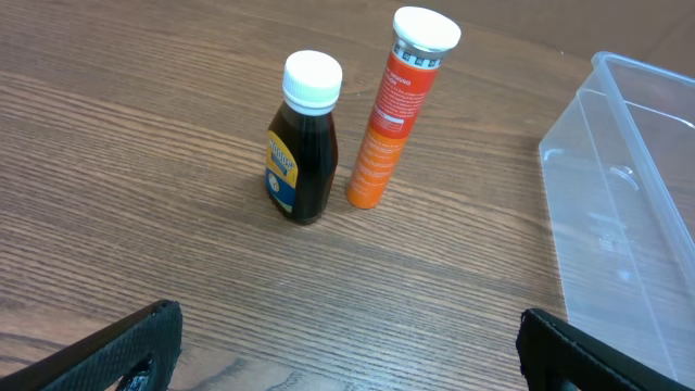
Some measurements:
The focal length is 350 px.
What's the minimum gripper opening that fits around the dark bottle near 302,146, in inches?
1.6 inches.

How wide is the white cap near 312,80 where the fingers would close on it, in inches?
1.1 inches.

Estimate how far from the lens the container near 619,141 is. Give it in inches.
9.4 inches.

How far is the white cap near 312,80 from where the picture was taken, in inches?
6.8 inches.

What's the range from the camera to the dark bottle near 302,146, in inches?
7.8 inches.

